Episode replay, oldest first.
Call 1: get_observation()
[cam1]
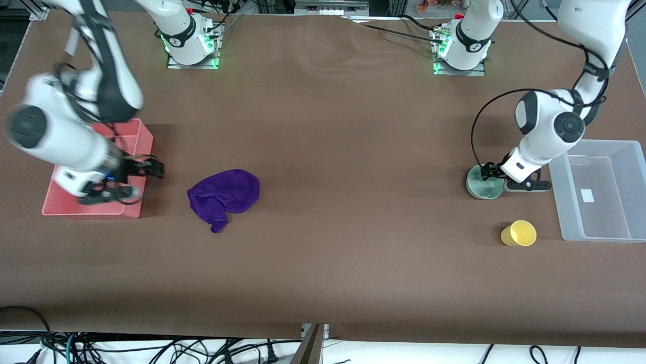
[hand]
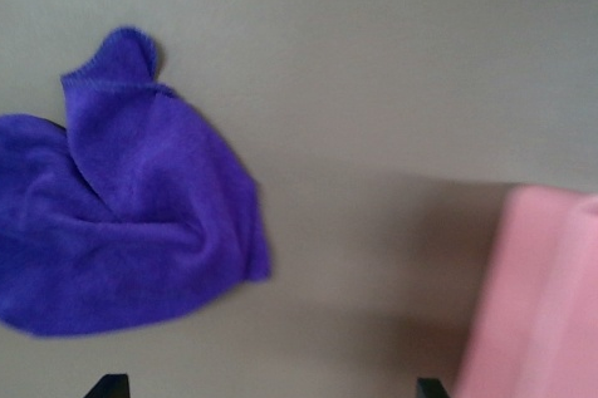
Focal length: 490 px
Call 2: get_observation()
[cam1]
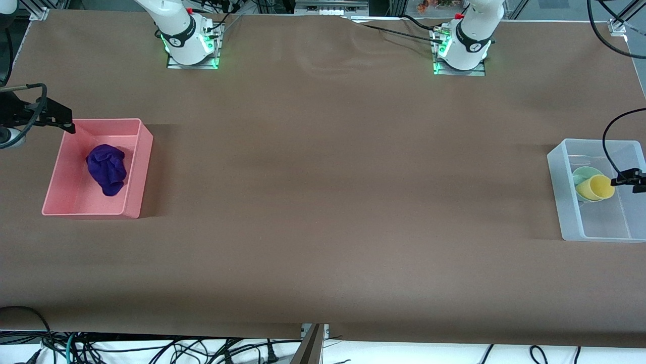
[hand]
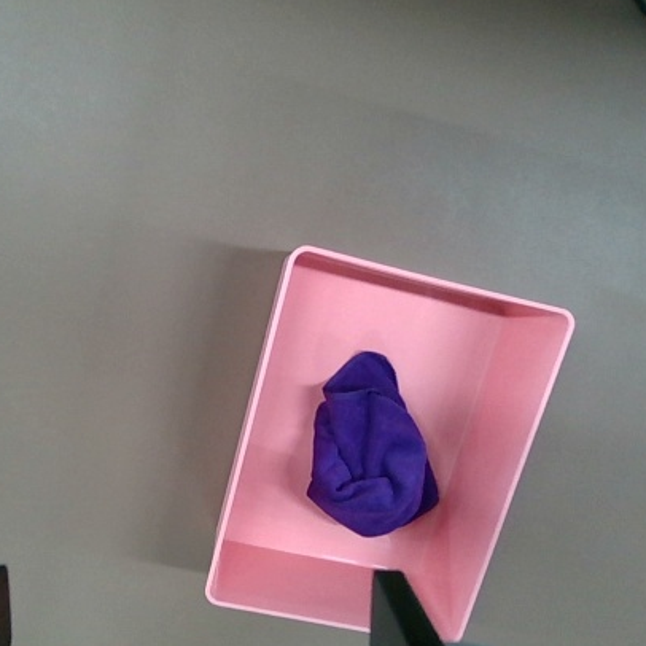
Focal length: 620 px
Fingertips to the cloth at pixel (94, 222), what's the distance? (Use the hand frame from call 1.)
19.8 cm
